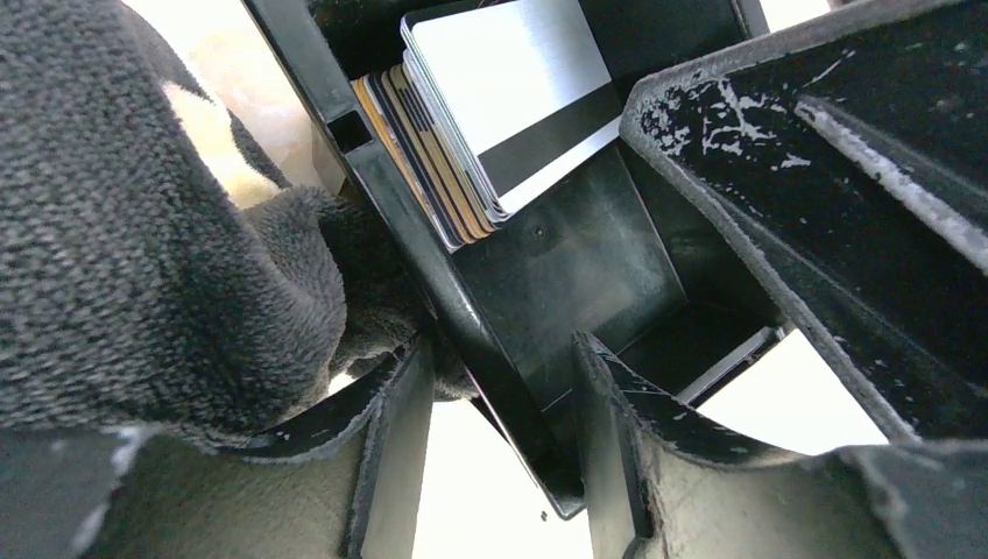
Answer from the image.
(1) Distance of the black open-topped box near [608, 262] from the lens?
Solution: Depth: 21.0cm.
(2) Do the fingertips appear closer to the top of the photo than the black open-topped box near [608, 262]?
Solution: No.
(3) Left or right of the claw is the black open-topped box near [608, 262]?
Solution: Easy: right.
